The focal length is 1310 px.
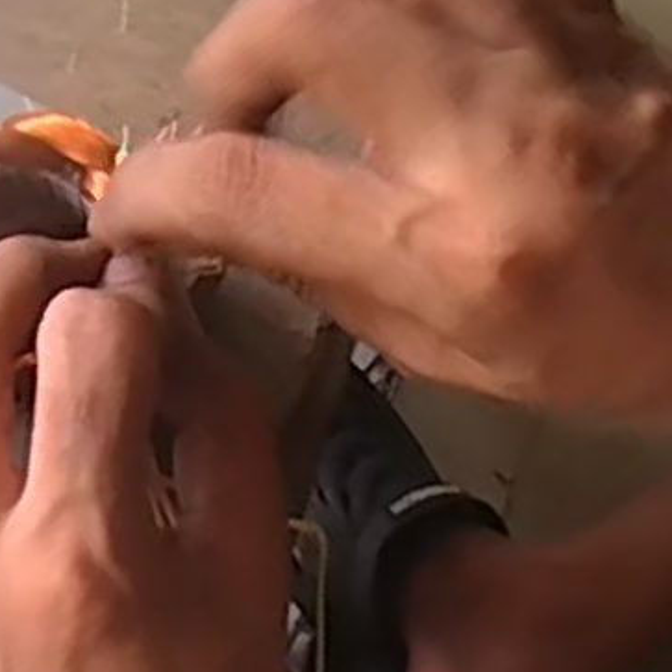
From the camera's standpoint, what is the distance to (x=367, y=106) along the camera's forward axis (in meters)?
0.226

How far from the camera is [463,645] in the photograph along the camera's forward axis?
685 millimetres

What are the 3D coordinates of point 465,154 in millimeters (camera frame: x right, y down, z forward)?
(22, -31, 227)

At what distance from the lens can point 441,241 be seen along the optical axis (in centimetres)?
22.6

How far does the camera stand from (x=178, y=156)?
0.239 metres

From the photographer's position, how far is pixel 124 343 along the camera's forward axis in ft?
0.753

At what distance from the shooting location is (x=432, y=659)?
68.9 centimetres

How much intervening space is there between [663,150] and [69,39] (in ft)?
0.596

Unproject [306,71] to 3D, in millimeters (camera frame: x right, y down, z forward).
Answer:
(-5, -45, 224)

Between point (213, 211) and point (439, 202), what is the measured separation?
0.040 meters

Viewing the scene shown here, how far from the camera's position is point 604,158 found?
23.4 cm

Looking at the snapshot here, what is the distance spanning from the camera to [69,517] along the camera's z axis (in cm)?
22.5

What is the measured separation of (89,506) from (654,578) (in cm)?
49.1

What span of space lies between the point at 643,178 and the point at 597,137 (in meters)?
0.013

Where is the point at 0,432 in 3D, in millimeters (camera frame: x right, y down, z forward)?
(-61, 18, 235)

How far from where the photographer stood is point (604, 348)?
0.242 meters
